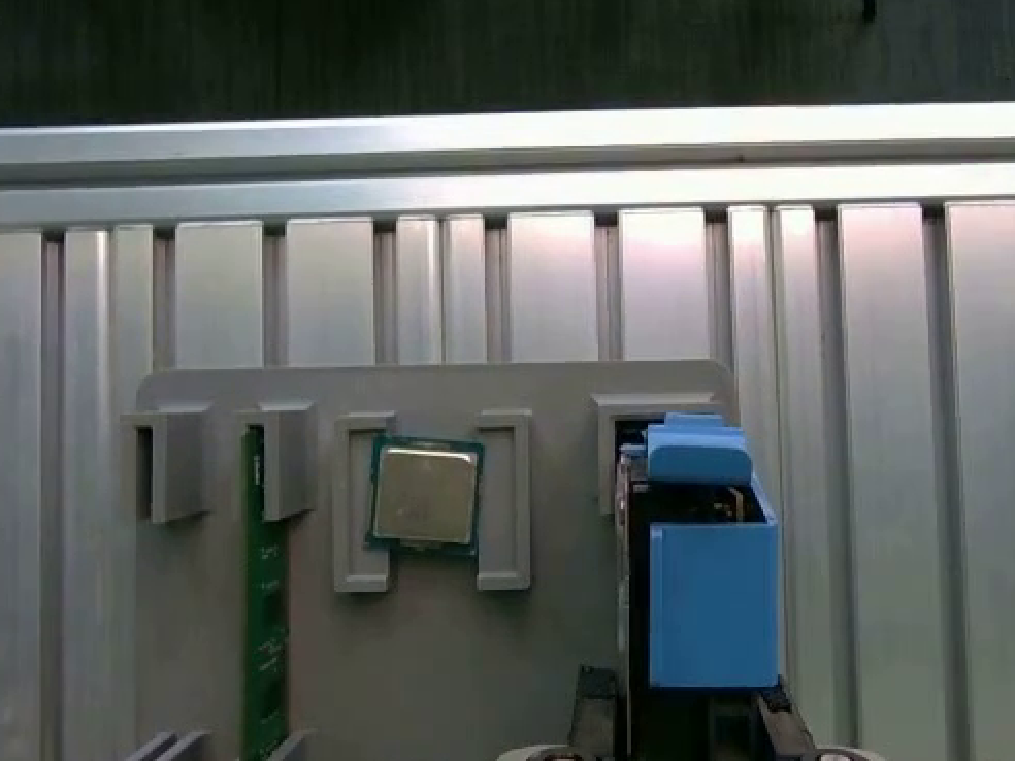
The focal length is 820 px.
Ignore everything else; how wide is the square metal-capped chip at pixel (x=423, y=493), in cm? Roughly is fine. 3 cm
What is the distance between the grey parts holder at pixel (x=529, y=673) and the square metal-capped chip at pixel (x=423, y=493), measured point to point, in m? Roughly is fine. 0.07 m
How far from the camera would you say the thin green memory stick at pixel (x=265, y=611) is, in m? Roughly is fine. 0.26 m
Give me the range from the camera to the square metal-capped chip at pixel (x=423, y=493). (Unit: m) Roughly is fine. 0.27 m
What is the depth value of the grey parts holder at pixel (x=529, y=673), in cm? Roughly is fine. 28 cm
